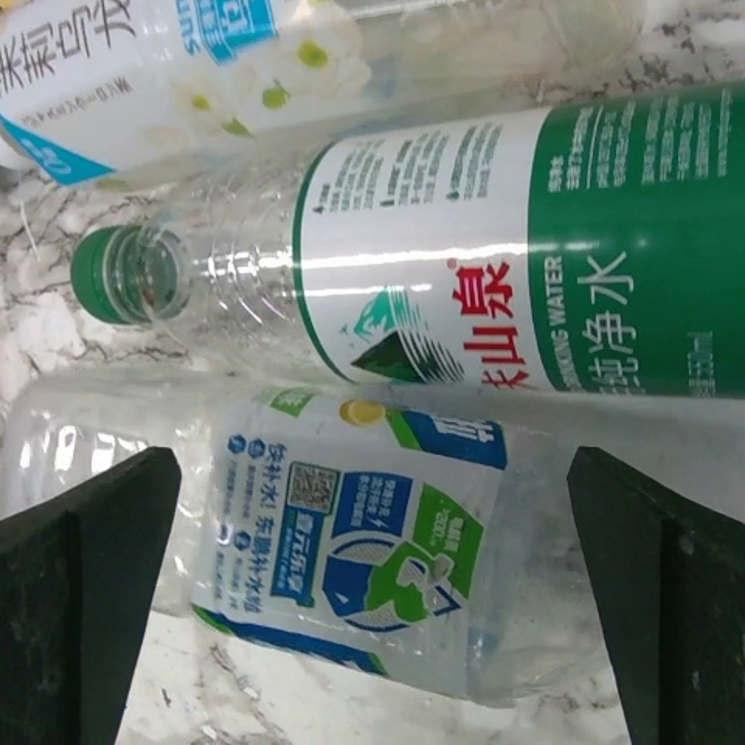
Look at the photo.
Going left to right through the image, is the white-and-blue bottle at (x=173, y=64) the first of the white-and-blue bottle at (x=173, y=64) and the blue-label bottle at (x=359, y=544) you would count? yes
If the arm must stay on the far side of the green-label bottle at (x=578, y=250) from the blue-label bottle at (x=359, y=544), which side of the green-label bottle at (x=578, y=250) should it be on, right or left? right
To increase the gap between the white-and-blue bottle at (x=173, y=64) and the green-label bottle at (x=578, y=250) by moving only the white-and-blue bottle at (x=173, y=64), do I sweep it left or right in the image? left
